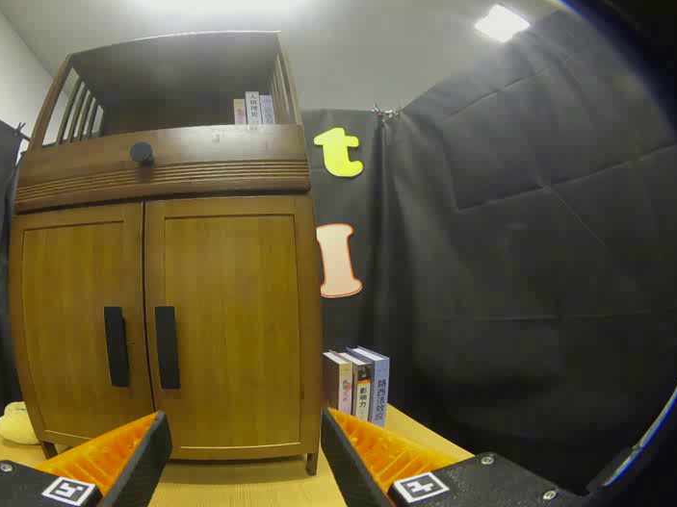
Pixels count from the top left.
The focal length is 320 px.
<question>In the actual world, the round dark knob at <142, 153> is how far from the surface at <257, 56>?</question>
<answer>19.1 in</answer>
<question>Where along the depth axis is the wooden shoe cabinet at <166, 240>, counting from the camera?</question>
<answer>16.1 in</answer>
<question>What's the camera's distance to the round dark knob at <142, 153>?</question>
<answer>15.2 in</answer>
<question>farther from camera: the surface at <77, 131> or the surface at <397, 423>?</question>
<answer>the surface at <397, 423></answer>
<question>What depth would a depth sensor at the camera report for the surface at <257, 56>?</question>
<answer>24.8 in</answer>
<question>Give an estimate of the distance between the surface at <397, 423> and the wooden shoe cabinet at <166, 240>.</question>
<answer>30.1 in</answer>
